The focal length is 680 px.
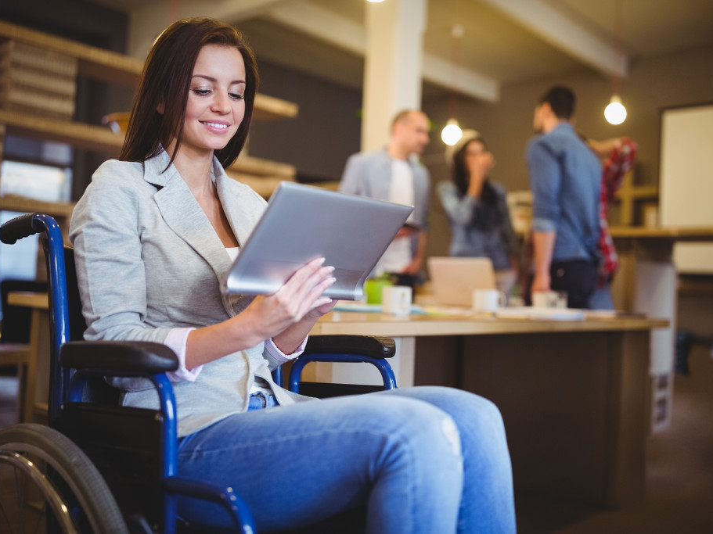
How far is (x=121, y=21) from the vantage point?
6.42 m

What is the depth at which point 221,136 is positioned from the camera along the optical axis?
3.67 feet

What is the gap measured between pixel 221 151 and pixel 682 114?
22.1ft

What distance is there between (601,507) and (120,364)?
2.05 m

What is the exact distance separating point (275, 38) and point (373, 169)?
406 centimetres

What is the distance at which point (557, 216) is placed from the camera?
274 cm

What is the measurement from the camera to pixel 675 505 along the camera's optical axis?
2.34 m

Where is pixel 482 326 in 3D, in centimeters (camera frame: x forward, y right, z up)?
(166, 31, -15)

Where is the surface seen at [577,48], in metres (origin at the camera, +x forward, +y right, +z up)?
(6.52, 2.14, 2.11)

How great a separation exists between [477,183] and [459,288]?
1203 mm

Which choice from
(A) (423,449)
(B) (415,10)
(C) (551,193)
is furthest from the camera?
(B) (415,10)

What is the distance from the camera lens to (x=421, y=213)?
145 inches

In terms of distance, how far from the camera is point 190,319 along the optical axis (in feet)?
3.39

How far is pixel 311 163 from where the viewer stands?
26.8 ft

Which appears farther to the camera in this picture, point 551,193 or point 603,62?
point 603,62

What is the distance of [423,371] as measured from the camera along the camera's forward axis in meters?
2.24

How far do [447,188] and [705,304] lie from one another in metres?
4.63

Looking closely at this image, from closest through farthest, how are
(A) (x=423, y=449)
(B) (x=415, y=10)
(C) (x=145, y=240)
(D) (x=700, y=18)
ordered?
(A) (x=423, y=449) → (C) (x=145, y=240) → (B) (x=415, y=10) → (D) (x=700, y=18)

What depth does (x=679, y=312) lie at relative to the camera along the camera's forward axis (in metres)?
7.15

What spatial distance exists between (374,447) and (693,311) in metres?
7.14

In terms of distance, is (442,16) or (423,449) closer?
(423,449)

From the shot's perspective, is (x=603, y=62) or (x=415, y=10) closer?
(x=415, y=10)

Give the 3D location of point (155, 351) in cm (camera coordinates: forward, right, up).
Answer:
(80, -24, -10)
